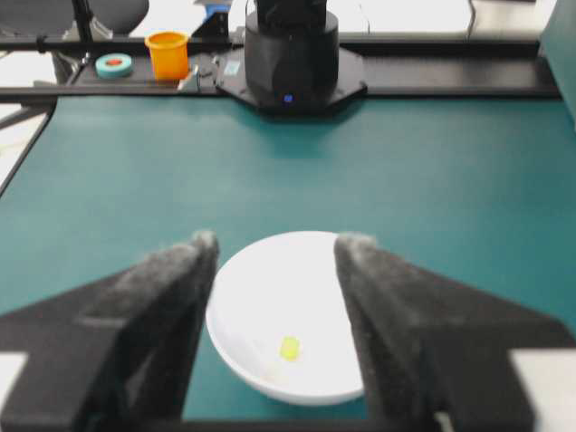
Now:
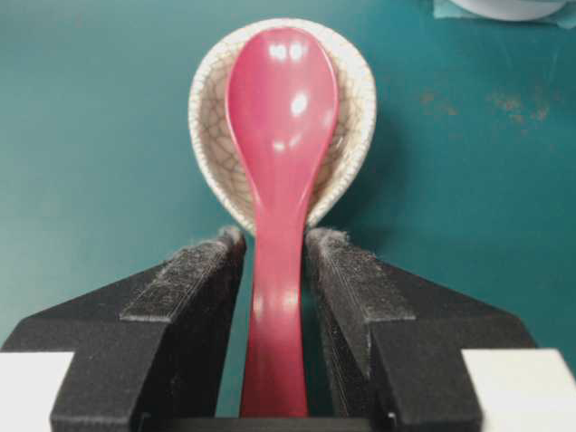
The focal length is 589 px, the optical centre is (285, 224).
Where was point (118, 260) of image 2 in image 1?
out of view
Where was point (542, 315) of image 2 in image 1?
out of view
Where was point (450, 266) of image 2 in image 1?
out of view
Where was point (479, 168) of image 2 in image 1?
out of view
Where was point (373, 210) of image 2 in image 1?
out of view
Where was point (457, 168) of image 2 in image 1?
out of view
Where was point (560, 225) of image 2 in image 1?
out of view
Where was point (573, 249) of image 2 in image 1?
out of view
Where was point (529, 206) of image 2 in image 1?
out of view
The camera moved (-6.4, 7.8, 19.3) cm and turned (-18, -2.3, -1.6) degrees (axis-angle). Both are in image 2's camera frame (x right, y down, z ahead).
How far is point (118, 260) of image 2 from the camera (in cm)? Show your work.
In image 1: out of view, so can't triangulate
Depth ≈ 20.1 cm
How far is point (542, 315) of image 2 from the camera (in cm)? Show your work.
In image 1: out of view, so can't triangulate
Depth ≈ 19.0 cm
